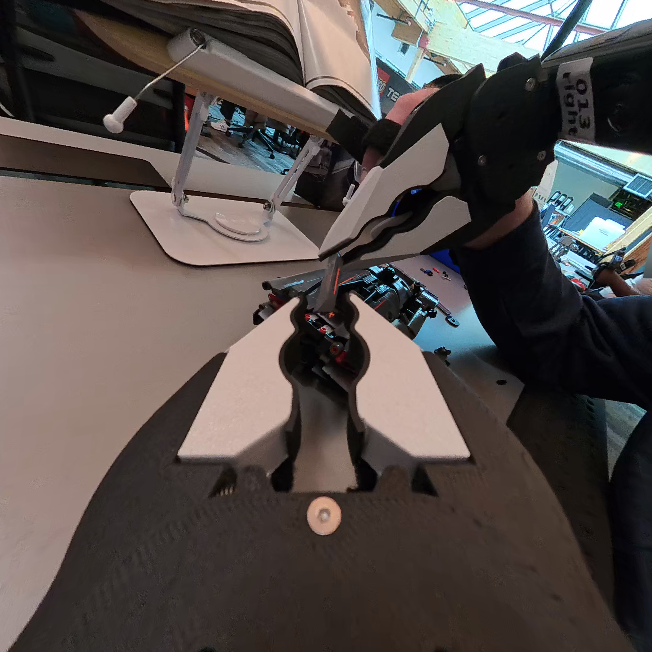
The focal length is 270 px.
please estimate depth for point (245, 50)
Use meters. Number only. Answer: 0.224
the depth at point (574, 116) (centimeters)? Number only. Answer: 14.9
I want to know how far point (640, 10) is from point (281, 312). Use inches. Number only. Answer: 288.5
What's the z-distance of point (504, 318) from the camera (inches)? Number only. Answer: 13.2
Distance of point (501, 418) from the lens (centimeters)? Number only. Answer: 30.8
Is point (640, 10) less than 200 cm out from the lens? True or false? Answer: False
